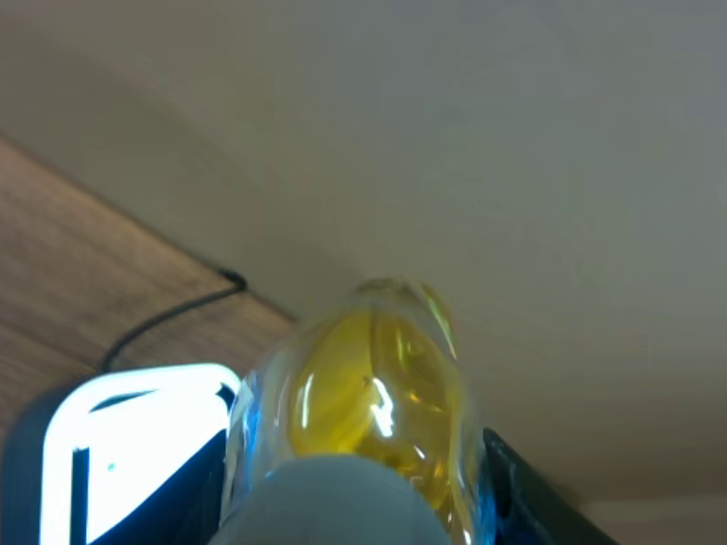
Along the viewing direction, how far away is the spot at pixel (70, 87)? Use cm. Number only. 24.5
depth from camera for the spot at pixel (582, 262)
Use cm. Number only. 31.1
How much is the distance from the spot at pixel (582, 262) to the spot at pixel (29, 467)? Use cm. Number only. 31.2
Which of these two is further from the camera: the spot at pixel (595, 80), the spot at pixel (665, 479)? spot at pixel (665, 479)
